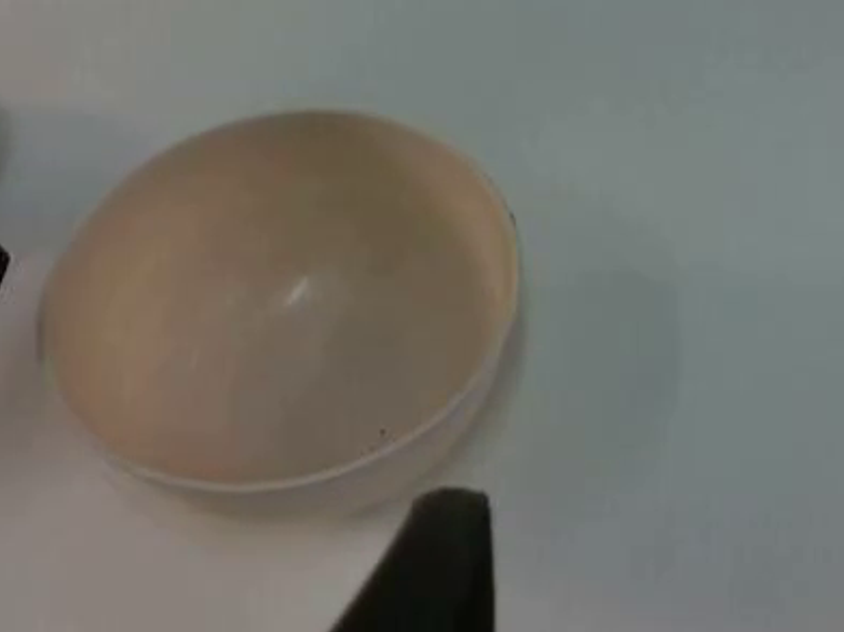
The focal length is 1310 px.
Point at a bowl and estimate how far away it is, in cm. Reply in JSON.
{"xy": [283, 305], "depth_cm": 47.3}
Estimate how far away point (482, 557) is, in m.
0.10
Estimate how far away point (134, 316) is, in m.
0.43
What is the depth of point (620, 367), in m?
0.46
